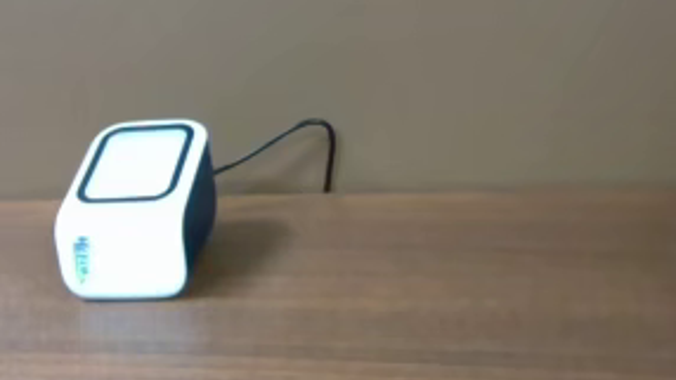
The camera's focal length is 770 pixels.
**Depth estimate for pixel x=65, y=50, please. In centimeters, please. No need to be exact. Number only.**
64

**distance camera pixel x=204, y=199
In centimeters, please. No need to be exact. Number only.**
55

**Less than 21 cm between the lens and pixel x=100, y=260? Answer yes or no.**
no

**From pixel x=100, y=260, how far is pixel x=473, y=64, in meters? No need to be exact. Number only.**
0.31

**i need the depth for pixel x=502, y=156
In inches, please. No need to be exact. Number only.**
24

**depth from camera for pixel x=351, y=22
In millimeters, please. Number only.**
590

